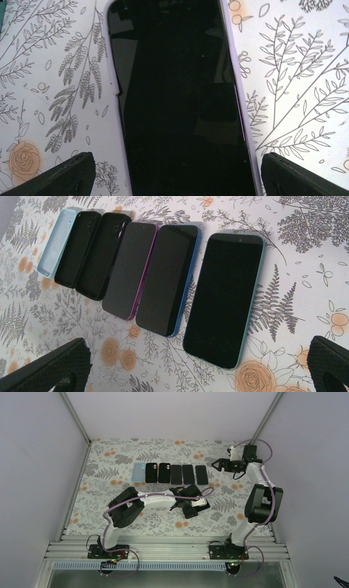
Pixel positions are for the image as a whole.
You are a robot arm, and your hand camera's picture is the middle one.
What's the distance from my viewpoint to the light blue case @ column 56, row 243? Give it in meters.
About 0.481 meters from the camera.

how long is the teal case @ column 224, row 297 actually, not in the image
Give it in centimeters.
It measures roughly 14.6 centimeters.

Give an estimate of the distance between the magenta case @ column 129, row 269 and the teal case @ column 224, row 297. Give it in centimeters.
16.3 centimeters

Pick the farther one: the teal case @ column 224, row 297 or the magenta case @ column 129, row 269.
It's the magenta case.

